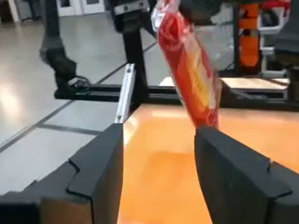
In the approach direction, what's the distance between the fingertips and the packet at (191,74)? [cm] 11.2
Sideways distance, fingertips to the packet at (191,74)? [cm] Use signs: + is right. +3.5
